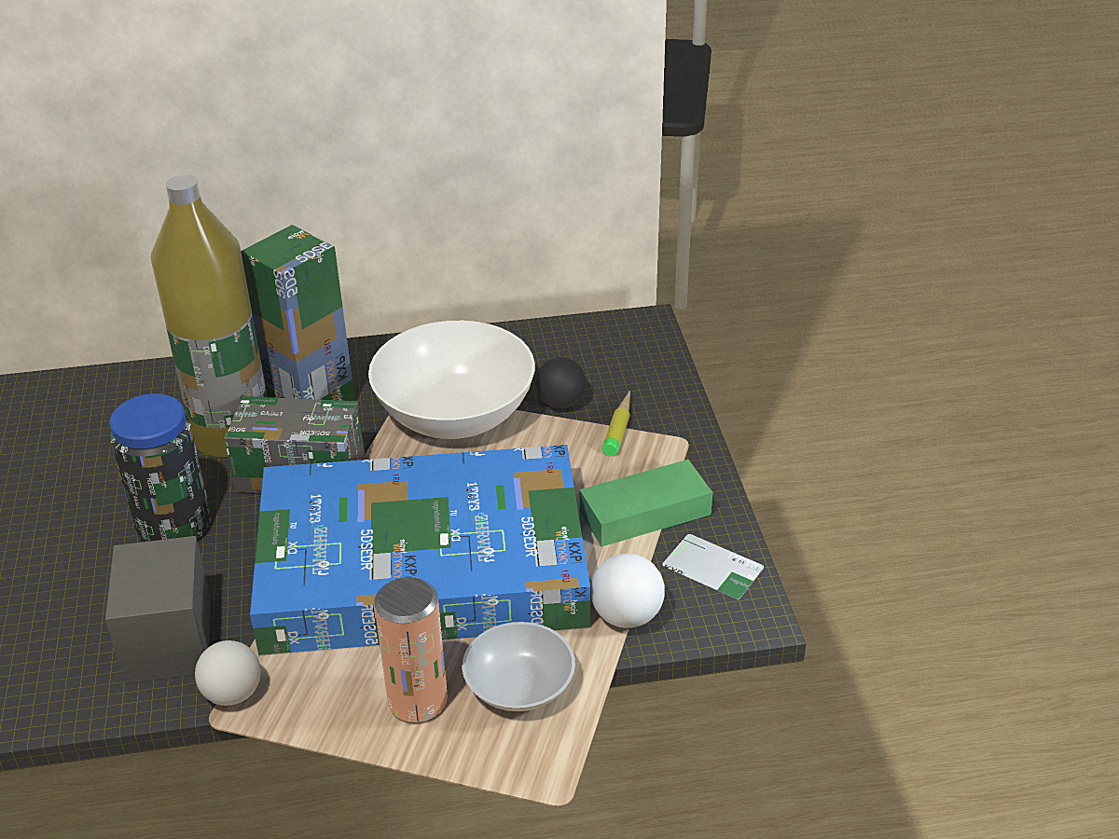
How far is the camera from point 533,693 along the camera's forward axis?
1276 millimetres

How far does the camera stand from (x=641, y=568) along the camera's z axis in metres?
1.31

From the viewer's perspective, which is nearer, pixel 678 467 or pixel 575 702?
pixel 575 702

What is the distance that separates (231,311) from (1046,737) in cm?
151.4

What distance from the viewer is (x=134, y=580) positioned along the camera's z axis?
128.1 centimetres

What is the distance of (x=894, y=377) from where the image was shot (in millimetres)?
3016

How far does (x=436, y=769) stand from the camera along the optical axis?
3.993 feet

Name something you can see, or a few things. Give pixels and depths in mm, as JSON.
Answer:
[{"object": "box", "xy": [158, 608], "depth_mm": 1254}]

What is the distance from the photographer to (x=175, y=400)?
138.5 cm

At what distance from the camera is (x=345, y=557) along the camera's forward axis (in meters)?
1.34

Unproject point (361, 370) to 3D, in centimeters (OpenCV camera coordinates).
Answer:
(-23.0, -5.7, 166.3)

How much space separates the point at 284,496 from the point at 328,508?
49 mm

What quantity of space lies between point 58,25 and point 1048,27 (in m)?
3.57

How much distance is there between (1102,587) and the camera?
253.1 centimetres

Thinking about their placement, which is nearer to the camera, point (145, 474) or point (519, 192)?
point (145, 474)

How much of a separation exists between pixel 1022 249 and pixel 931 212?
9.94 inches

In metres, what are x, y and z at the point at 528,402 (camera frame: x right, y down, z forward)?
(-0.035, -0.019, 1.612)

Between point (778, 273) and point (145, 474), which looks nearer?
point (145, 474)
